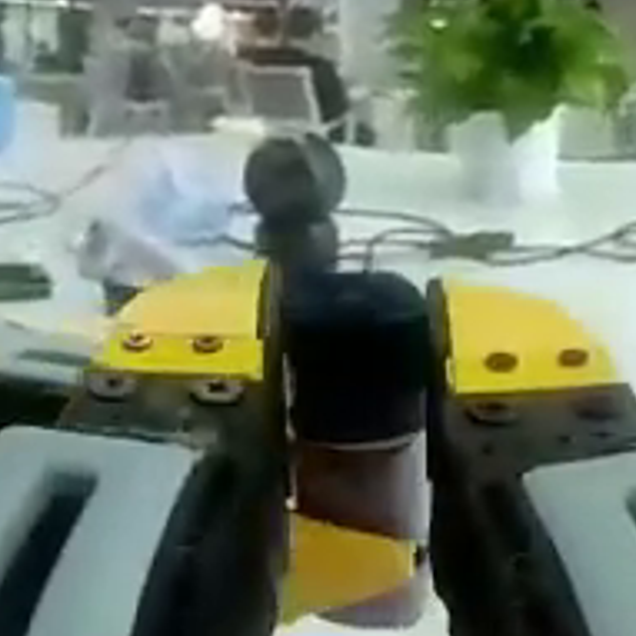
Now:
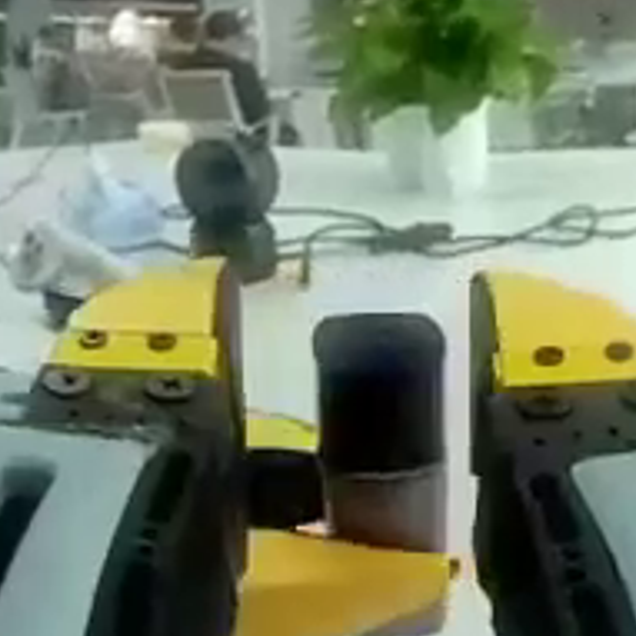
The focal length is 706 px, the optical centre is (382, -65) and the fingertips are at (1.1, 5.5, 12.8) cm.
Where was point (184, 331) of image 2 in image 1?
[230, 333]
